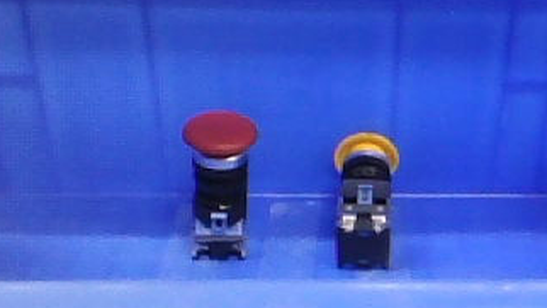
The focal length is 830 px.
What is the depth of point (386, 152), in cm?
48.0
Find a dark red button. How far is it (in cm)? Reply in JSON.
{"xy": [221, 135], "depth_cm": 41.9}
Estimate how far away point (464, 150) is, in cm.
49.4
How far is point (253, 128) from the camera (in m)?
0.43
